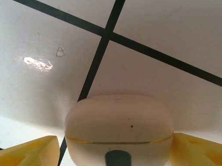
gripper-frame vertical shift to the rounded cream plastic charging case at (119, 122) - 2.2 centimetres up
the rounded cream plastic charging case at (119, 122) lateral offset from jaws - 0.2 centimetres right
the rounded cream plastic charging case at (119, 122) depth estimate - 7.6 centimetres
